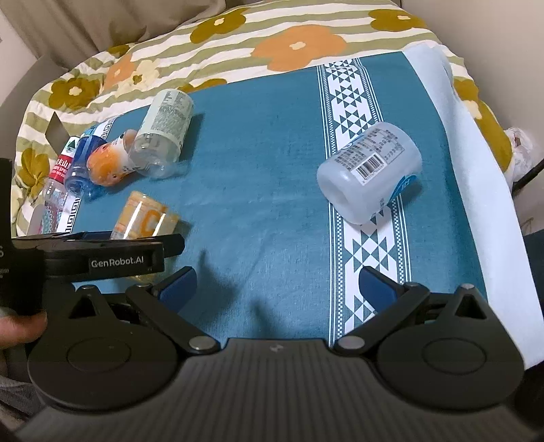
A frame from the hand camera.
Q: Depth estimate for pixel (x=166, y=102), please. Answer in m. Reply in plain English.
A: Pixel (x=166, y=102) sits 0.275 metres from the camera.
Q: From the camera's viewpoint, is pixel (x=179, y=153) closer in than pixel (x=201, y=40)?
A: Yes.
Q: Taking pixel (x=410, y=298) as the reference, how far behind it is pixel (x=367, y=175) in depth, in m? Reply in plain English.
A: The depth of pixel (x=367, y=175) exceeds that of pixel (x=410, y=298) by 0.094 metres.
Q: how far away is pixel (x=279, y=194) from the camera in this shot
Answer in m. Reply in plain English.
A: The image puts pixel (x=279, y=194) at a depth of 0.250 metres.
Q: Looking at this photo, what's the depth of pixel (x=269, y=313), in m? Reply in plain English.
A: The camera sees pixel (x=269, y=313) at a depth of 0.206 metres.
